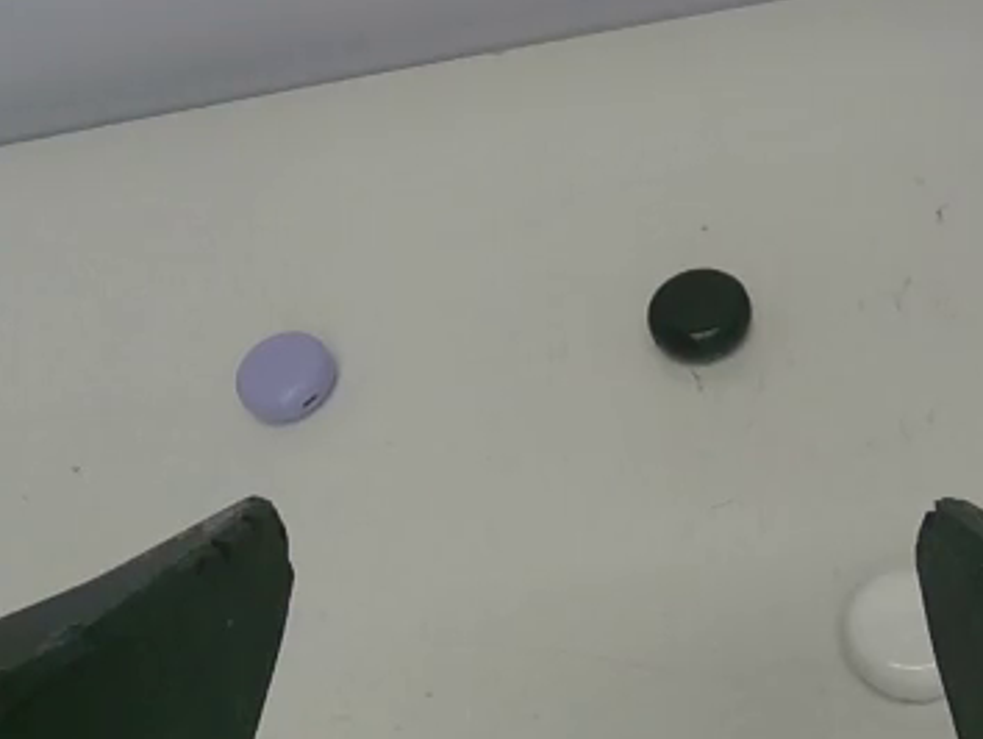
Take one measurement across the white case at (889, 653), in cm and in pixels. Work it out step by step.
Real span ≈ 4.6 cm
Opposite edges: (873, 579), (900, 701)
Span in the image = √((900 - 873)² + (701 - 579)²) = 125 px
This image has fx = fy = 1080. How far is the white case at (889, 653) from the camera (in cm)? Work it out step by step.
Depth = focal length · real span / span in the image = 1080 · 4.6 / 125 = 39.7 cm
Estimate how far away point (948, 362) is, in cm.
48.1
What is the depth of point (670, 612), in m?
0.436
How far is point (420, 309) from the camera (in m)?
0.565
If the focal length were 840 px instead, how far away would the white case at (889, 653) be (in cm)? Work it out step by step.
Depth = focal length · real span / span in the image = 840 · 4.6 / 125 = 30.9 cm
